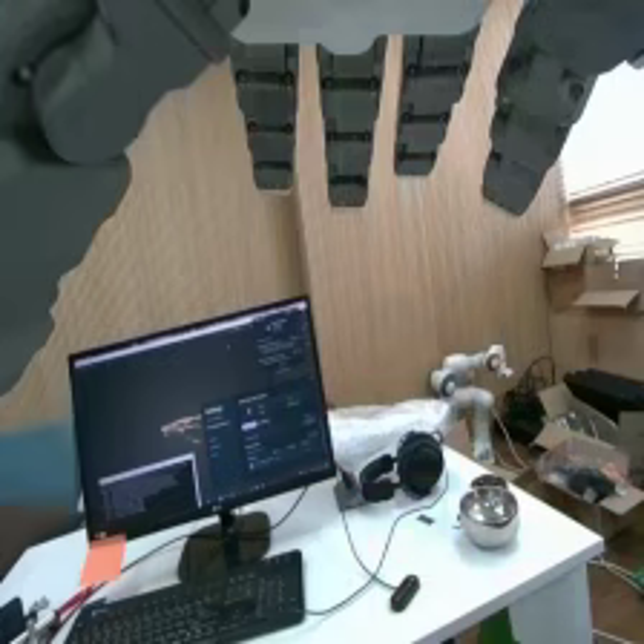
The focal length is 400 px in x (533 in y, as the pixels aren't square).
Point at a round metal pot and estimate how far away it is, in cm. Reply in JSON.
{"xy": [490, 513], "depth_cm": 74.7}
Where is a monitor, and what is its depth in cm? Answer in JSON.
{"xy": [202, 418], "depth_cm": 87.4}
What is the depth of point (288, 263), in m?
2.644
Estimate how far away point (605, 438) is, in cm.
215.7
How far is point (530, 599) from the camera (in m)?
0.682
